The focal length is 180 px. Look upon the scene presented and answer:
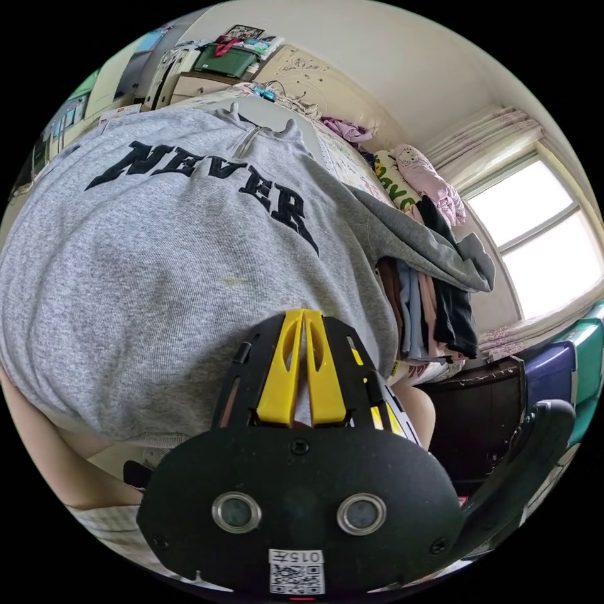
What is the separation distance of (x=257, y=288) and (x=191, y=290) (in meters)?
0.06

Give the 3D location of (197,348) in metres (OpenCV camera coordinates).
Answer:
(-0.075, 0.029, 0.109)

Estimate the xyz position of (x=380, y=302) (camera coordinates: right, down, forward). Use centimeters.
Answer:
(12.3, -0.8, 27.2)

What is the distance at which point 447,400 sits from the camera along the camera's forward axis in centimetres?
61.4

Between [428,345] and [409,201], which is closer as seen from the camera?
[428,345]

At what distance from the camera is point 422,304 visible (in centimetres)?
30.6

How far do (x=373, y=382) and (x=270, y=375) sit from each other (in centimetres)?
4.7

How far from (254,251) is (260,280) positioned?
32 mm

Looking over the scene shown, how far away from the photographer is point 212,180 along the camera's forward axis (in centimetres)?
16.3

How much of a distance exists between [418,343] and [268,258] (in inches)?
11.86

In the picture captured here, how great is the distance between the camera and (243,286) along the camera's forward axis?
0.474 ft

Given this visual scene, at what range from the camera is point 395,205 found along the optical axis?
100.6cm

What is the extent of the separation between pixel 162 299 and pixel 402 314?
1.153 ft

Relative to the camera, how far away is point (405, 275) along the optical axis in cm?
33.3

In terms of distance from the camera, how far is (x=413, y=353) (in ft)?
0.91

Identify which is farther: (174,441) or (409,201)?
(409,201)

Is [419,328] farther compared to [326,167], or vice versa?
[326,167]

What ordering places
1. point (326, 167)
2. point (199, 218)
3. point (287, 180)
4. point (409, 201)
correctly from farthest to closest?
point (409, 201)
point (326, 167)
point (287, 180)
point (199, 218)

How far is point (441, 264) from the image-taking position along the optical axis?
28.6 cm

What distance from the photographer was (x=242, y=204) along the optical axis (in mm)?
181

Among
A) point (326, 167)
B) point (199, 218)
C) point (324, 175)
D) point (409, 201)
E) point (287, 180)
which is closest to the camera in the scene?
point (199, 218)

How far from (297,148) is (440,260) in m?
0.43

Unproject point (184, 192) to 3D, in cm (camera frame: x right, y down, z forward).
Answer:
(-13.3, -12.7, 14.3)
